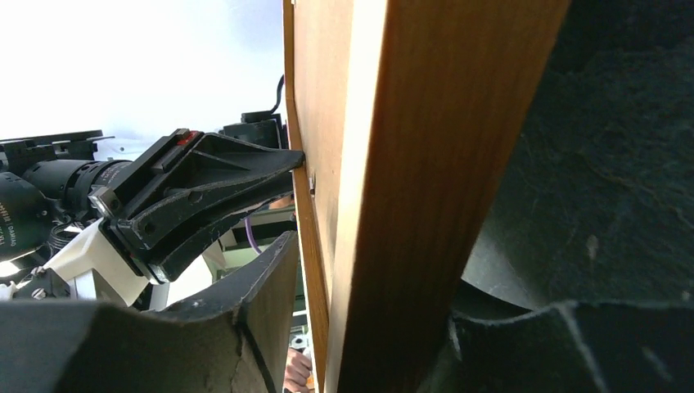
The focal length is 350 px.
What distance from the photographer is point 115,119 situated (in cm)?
78.3

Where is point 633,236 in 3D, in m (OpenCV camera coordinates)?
(0.060, 0.008, 0.073)

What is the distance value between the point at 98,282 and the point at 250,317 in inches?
7.65

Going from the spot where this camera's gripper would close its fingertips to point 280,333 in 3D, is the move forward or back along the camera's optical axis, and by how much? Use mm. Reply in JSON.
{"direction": "back", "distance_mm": 57}

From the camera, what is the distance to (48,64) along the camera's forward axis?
67.8cm

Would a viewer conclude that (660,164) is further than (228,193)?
No

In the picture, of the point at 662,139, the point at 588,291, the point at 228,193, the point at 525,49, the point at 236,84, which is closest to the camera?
the point at 525,49

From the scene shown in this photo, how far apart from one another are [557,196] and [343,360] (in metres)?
0.068

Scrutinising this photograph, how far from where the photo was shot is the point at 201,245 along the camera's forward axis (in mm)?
248

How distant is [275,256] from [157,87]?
79.4 centimetres

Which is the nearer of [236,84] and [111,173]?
[111,173]

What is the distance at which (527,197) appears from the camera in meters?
0.104

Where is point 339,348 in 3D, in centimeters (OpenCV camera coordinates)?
(-0.1, 3.2, 7.4)

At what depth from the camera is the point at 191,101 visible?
2.607 ft

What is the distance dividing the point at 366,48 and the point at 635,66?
0.189 ft

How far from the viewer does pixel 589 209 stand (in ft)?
0.271

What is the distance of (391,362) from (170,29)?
785 millimetres

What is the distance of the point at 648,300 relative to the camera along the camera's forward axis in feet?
0.233

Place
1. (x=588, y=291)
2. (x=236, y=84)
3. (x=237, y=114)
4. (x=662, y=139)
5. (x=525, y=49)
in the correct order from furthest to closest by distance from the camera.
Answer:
(x=237, y=114) > (x=236, y=84) > (x=588, y=291) > (x=662, y=139) > (x=525, y=49)

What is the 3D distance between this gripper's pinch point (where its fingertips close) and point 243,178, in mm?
119

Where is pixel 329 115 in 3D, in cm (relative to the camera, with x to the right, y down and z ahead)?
(-0.8, -4.0, 17.1)

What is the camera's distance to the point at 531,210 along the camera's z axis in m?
0.103

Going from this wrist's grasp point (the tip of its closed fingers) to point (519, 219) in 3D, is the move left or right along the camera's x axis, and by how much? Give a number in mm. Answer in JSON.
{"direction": "right", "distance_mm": 56}

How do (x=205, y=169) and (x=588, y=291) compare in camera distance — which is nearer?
(x=588, y=291)

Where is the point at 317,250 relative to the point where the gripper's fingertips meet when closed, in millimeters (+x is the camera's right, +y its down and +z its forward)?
(-12, 11, 33)

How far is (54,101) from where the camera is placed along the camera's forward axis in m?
0.729
